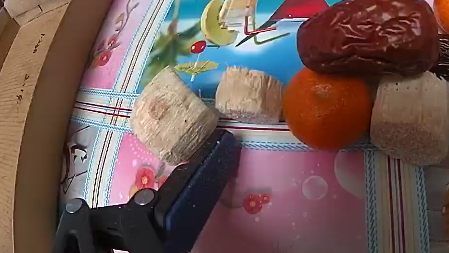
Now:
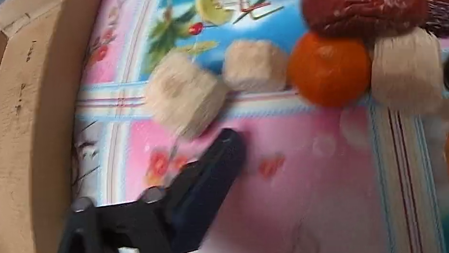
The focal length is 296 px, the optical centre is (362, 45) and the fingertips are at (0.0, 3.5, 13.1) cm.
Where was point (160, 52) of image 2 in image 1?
[160, 67]
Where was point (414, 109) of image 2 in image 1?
[415, 158]
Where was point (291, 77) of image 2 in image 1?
[285, 112]
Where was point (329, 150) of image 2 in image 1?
[320, 192]
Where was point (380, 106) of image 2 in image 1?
[380, 152]
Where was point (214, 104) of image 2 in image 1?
[202, 131]
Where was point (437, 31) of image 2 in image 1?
out of view
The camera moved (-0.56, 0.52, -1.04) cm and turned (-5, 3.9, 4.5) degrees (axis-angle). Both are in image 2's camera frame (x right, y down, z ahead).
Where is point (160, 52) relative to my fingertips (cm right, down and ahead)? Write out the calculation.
Same point in image 1: (160, 67)
Lens distortion: large, but it mostly cancels out here
Corrected for the turn = (160, 67) rotated by (5, -3.9, -4.5) degrees = (132, 59)
Parallax in x = 132 − 160 = -28 px
Pixels from centre = 132 − 362 = -230 px
Depth = (focal length × move right − pixels from centre × move ahead) ÷ parallax = (296 × (-0.56) − (-230) × (-1.04)) ÷ (-28) = (-165.76 − 239.2) ÷ (-28) = -404.96 ÷ (-28) = 14.5 cm
Right of the camera ≈ -11.9 cm
Down from the camera ≈ 0.4 cm
Offset = (right, down, depth) − fingertips = (-11.9, 0.4, 14.5) − (0.0, 3.5, 13.1) = (-11.9, -3.1, 1.4) cm
Between the fingers? no
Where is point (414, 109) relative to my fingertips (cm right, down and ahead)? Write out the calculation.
Same point in image 1: (415, 158)
Lens distortion: too large to triangulate
Depth ≈ 11.3 cm
Right of the camera = (x − centre x) × depth ÷ focal length = (414 − 362) × 11.3 ÷ 296 = 2.0 cm
Down from the camera = (y − centre y) × depth ÷ focal length = (109 − 45) × 11.3 ÷ 296 = 2.4 cm
Offset = (right, down, depth) − fingertips = (2.0, 2.4, 11.3) − (0.0, 3.5, 13.1) = (2.0, -1.1, -1.8) cm
Between the fingers? maybe
